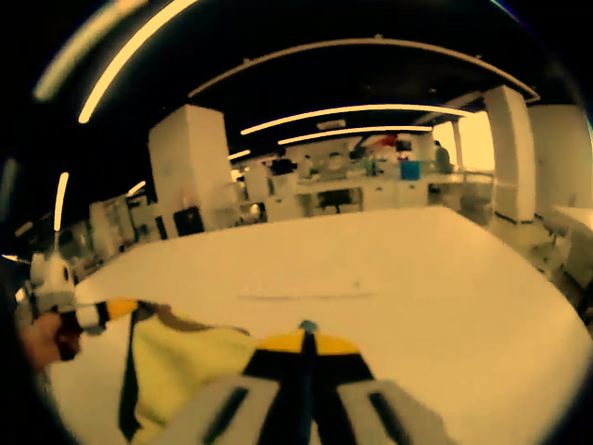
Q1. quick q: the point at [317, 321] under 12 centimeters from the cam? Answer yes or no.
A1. No.

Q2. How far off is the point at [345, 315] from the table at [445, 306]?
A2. Around 17 centimeters.

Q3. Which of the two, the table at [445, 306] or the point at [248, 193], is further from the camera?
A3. The point at [248, 193].

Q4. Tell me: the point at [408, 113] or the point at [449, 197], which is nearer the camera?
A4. The point at [449, 197].

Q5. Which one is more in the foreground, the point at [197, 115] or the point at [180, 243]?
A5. The point at [180, 243].

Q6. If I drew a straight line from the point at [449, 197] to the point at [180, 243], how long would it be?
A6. Around 266 centimeters.

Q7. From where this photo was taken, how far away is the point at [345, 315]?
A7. Around 28 centimeters.

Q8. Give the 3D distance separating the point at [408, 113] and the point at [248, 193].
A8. Around 561 centimeters.

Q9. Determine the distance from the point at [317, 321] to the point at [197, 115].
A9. Around 334 centimeters.

